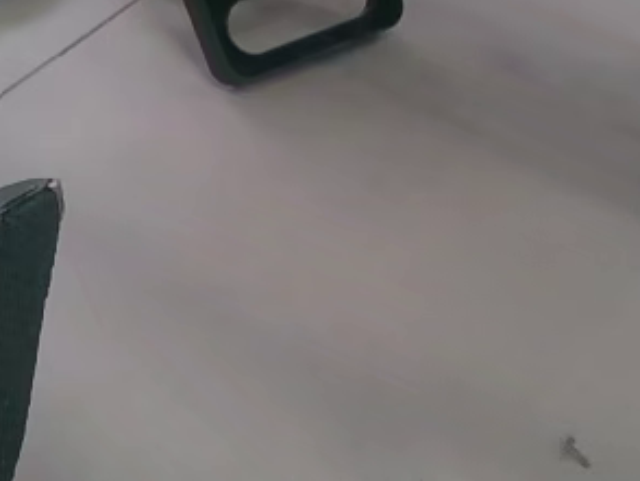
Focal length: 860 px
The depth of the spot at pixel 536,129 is 29 cm.
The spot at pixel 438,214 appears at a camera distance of 26 cm.
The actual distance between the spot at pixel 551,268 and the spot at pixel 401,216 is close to 5 cm.
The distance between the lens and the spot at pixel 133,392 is 21 cm.
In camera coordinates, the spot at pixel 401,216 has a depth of 26 cm.
